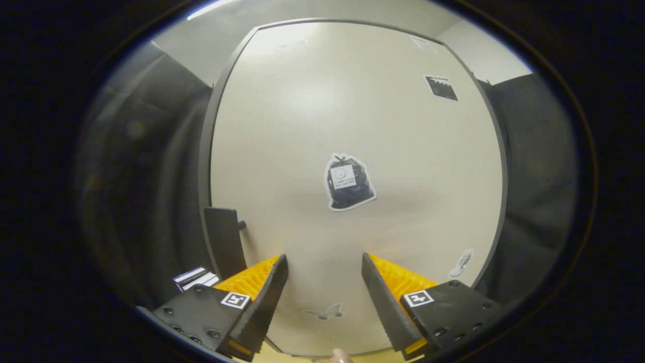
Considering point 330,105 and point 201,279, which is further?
point 201,279

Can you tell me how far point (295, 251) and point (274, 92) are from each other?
7.46 inches

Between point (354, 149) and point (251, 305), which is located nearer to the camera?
point (251, 305)

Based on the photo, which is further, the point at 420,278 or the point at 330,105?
the point at 330,105

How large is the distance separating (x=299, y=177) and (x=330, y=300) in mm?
153

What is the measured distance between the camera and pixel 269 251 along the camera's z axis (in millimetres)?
146

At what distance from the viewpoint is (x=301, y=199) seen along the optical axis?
14.8cm

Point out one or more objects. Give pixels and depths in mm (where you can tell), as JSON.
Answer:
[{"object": "dark square marker", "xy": [441, 88]}, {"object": "cabinet door", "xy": [356, 124], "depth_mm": 151}, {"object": "bag-shaped sticker", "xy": [349, 182]}, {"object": "butterfly sticker", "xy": [327, 315]}, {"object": "small striped box", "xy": [195, 277]}]

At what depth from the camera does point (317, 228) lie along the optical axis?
0.479ft

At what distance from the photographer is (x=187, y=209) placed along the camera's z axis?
58.4 centimetres

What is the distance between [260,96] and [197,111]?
0.814 metres

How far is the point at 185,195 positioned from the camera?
0.587m

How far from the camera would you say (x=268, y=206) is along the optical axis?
149 mm

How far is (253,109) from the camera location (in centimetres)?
15.8

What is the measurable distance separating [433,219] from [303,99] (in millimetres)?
192

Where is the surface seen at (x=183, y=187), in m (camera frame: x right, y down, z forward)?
(-0.628, 0.022, 0.584)

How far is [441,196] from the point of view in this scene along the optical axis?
0.143m

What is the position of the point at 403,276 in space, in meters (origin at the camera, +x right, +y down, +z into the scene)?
(0.056, 0.076, 0.092)
